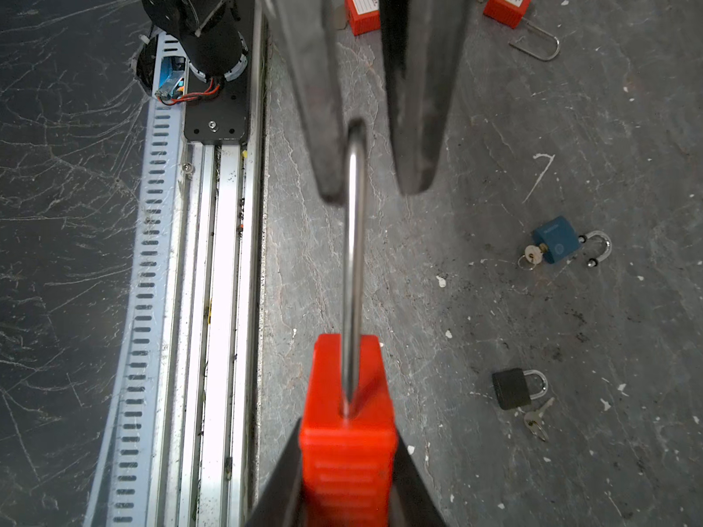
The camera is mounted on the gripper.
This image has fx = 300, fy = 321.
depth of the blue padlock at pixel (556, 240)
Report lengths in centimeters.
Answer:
31.7cm
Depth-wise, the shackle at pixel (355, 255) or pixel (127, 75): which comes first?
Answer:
The shackle at pixel (355, 255)
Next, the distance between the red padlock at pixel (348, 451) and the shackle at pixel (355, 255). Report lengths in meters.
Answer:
0.037m
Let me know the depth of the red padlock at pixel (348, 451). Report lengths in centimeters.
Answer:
6.0cm
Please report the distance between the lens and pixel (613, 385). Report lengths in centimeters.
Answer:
31.0cm
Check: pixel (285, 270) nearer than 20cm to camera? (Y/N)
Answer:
N
